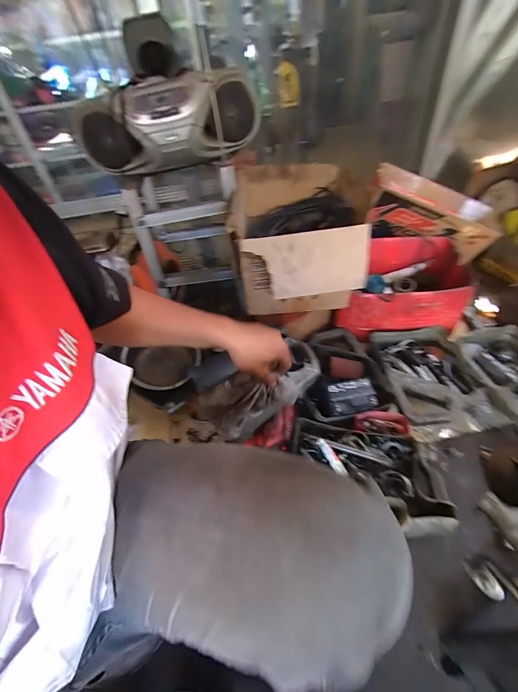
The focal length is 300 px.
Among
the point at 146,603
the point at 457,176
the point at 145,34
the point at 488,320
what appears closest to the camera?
the point at 146,603

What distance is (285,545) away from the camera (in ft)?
0.673

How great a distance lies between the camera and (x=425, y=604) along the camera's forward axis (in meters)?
0.540

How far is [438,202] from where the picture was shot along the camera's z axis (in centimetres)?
117.8

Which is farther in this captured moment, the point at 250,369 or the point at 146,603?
the point at 250,369

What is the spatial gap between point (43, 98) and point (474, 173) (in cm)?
226.4

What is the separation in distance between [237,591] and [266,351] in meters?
0.300

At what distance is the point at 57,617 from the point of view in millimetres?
237

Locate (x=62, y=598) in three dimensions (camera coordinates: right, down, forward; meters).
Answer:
(-0.157, 0.201, 0.241)

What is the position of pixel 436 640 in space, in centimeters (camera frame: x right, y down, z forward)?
(30.1, 49.6, 50.4)

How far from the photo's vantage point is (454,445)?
0.729 metres

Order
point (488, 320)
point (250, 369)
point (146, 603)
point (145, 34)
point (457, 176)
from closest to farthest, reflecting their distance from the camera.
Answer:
point (146, 603)
point (250, 369)
point (145, 34)
point (488, 320)
point (457, 176)

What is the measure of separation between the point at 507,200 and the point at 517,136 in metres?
0.516

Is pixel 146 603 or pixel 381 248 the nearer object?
pixel 146 603

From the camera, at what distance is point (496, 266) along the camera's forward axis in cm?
115.2

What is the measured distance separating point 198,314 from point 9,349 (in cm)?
26.1

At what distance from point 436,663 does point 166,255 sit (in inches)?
47.10

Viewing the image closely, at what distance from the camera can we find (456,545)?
1.948ft

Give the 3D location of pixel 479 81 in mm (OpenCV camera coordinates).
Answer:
(726, -871, 963)

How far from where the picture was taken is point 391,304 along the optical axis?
832mm

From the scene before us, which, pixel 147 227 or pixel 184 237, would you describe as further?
pixel 184 237

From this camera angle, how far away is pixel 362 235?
588 millimetres

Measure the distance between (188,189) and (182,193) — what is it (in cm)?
2.9
